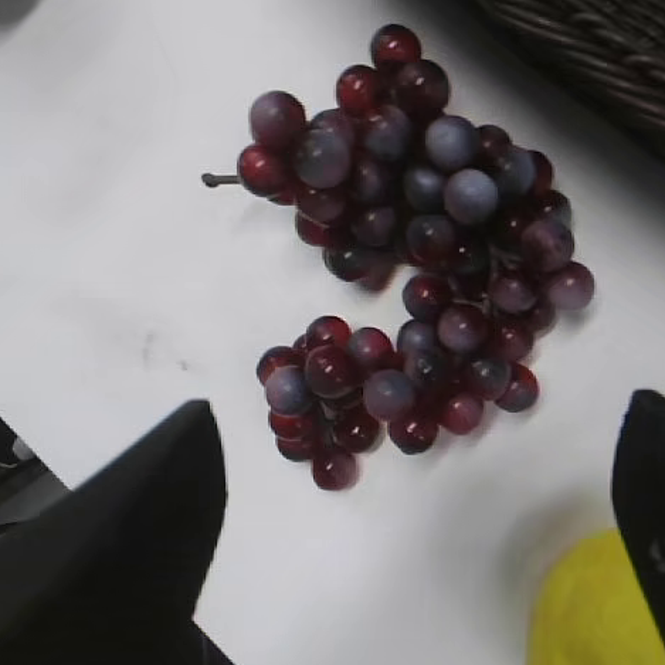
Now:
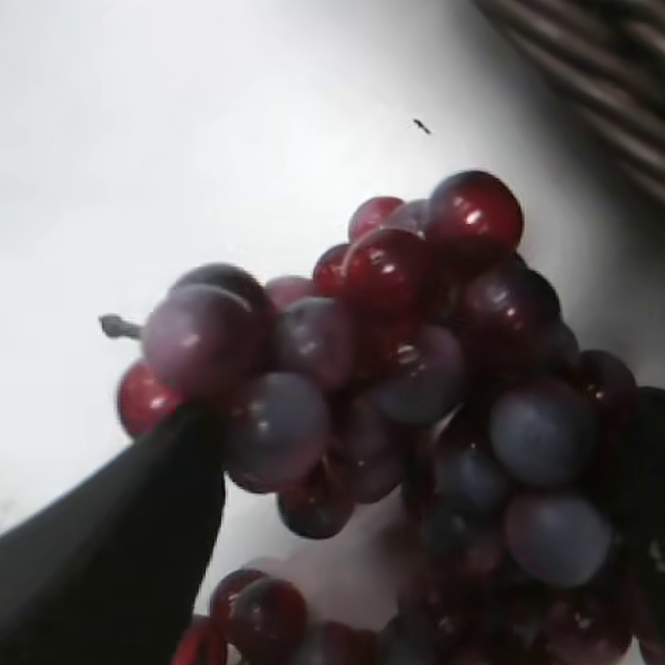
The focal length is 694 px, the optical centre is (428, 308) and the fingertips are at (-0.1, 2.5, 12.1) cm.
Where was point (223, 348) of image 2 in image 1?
[289, 114]
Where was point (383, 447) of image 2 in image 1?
[378, 188]
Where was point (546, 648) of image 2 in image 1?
[493, 313]
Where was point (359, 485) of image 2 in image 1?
[371, 233]
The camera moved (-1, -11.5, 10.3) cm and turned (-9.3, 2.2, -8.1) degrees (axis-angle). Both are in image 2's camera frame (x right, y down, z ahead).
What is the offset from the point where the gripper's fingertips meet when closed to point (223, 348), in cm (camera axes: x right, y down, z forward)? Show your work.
Match in image 1: (289, 114)
Lens distortion: small
Corrected for the turn = (289, 114) rotated by (9.3, -2.2, 8.1) degrees = (290, -38)
Shift in y = -38 - 348 = -386 px
Pixels from centre = -38 - 308 = -346 px
Depth = (focal length * move down - pixels from centre * move ahead) / shift = (694 * (-11.5) - (-346) * 10.3) / (-386) = (-7981 - (-3563.8)) / (-386) = -4417.2 / (-386) = 11.4 cm
Right of the camera = (x - centre x) * depth / focal length = (223 - 428) * 11.4 / 694 = -3.4 cm
Down from the camera = (y - centre y) * depth / focal length = (348 - 308) * 11.4 / 694 = 0.7 cm
Offset = (right, down, depth) - fingertips = (-3.4, 0.7, 11.4) - (-0.1, 2.5, 12.1) = (-3.3, -1.8, -0.7) cm
Between the fingers? no
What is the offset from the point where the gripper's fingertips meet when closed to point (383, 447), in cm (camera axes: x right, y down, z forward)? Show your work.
Match in image 1: (378, 188)
Lens distortion: small
Corrected for the turn = (378, 188) rotated by (9.3, -2.2, 8.1) degrees = (375, 59)
Shift in y = 59 - 447 = -388 px
Pixels from centre = 59 - 308 = -249 px
Depth = (focal length * move down - pixels from centre * move ahead) / shift = (694 * (-11.5) - (-249) * 10.3) / (-388) = (-7981 - (-2564.7)) / (-388) = -5416.3 / (-388) = 14.0 cm
Right of the camera = (x - centre x) * depth / focal length = (383 - 428) * 14.0 / 694 = -0.9 cm
Down from the camera = (y - centre y) * depth / focal length = (447 - 308) * 14.0 / 694 = 2.8 cm
Offset = (right, down, depth) - fingertips = (-0.9, 2.8, 14.0) - (-0.1, 2.5, 12.1) = (-0.8, 0.3, 1.9) cm
Between the fingers? no
